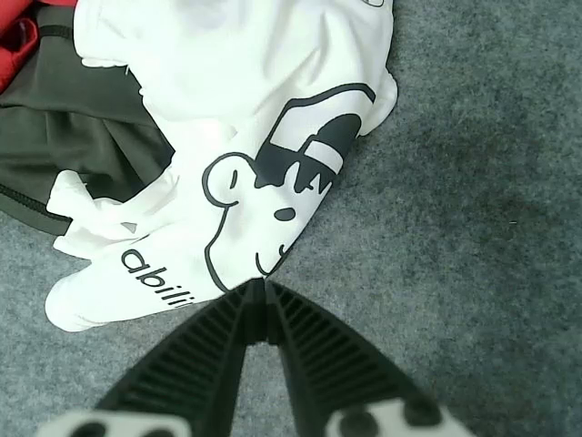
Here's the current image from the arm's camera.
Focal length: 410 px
the white shirt at (x=245, y=118) distance from viewpoint = 18 cm.
depth at the dark shirt at (x=81, y=155) = 23 cm.
the surface at (x=164, y=241) z-depth = 20 cm.
viewer distance to the surface at (x=483, y=76) = 24 cm.
